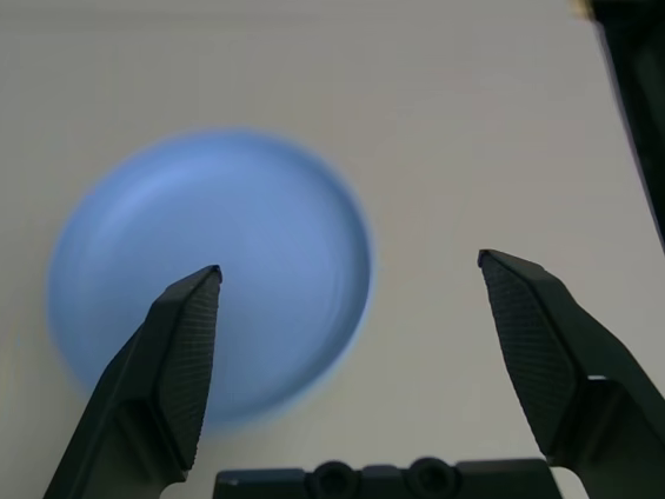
> I'm trying to tell which is farther from the camera, the surface at [577, 144] or the surface at [316, 232].
surface at [577, 144]
> Is the surface at [91, 198] more remote from the camera than the surface at [33, 86]?
no
> Depth to the surface at [312, 55], please. Use centimetres. Leave out the unit.
38.3
> Estimate the distance from the camera to the surface at [440, 121]. Use centimetres. Leave out the unit.
36.0
> How far is the surface at [386, 220] from where the picture was taken? Use centimetres. Leave out the unit.
31.9
> Estimate the distance that separates the surface at [312, 55] and the surface at [316, 232]. Use centimetres. Leave out the unit.
17.2
